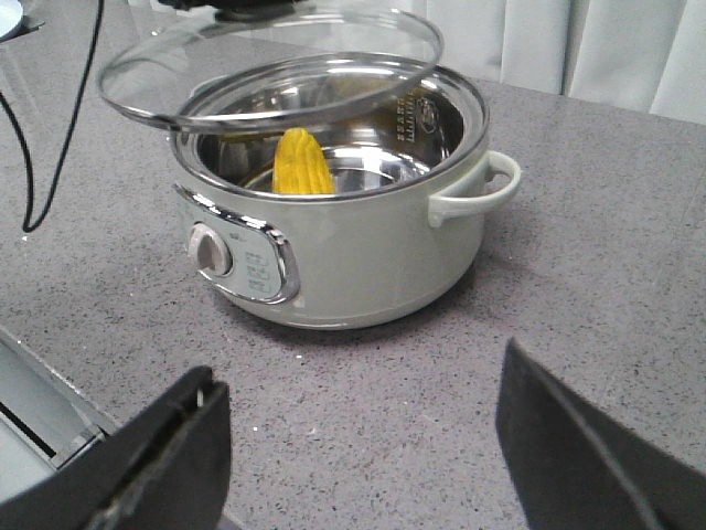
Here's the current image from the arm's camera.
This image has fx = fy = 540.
- does the camera sit more than 0.18 meters from the spot at [366, 367]
- yes
- Looking at this photo, what's the depth of the spot at [457, 508], in meters? Tell me briefly.
- About 0.314 meters from the camera.
- Which of these two is further from the camera: the spot at [673, 426], the spot at [174, 369]? Answer in a sentence.
- The spot at [174, 369] is further.
- Which is the far one, the spot at [684, 235] or the spot at [314, 286]? Answer in a sentence.
- I'd go with the spot at [684, 235].
- Along the viewing direction, how far away is the spot at [318, 314], in meters? Tell me briefly.
- 0.380 meters, roughly.
